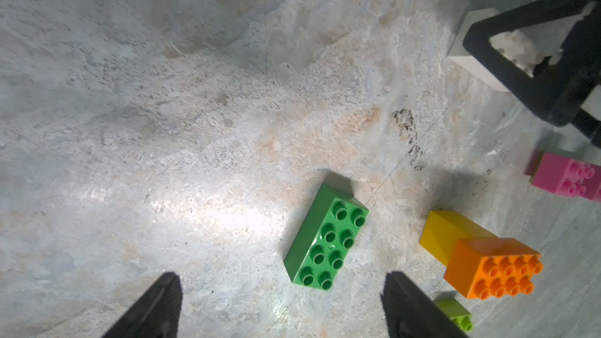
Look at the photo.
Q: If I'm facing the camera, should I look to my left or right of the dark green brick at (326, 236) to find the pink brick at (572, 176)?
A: left
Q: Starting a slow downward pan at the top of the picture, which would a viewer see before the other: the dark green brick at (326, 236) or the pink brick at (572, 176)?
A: the pink brick
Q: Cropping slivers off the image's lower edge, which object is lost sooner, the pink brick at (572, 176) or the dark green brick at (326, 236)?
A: the dark green brick
